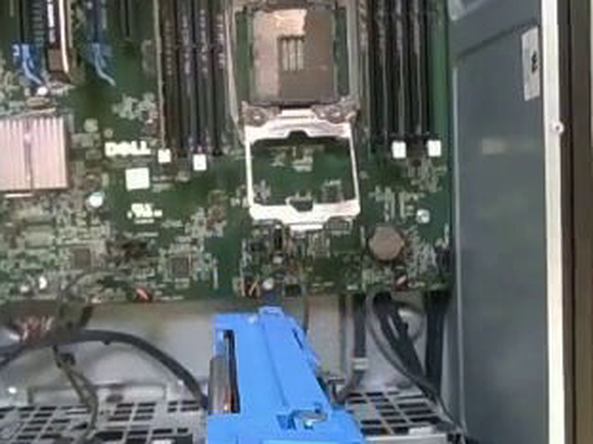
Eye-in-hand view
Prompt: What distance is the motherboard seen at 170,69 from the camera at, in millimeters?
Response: ~441 millimeters

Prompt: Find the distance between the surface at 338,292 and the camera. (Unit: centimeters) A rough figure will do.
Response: ~47 centimeters

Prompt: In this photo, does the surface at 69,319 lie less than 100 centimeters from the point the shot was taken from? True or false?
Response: true

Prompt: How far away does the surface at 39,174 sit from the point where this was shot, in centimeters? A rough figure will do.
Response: ~43 centimeters

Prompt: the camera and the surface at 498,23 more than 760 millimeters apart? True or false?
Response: false

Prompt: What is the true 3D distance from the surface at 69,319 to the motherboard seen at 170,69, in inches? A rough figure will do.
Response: ~6 inches

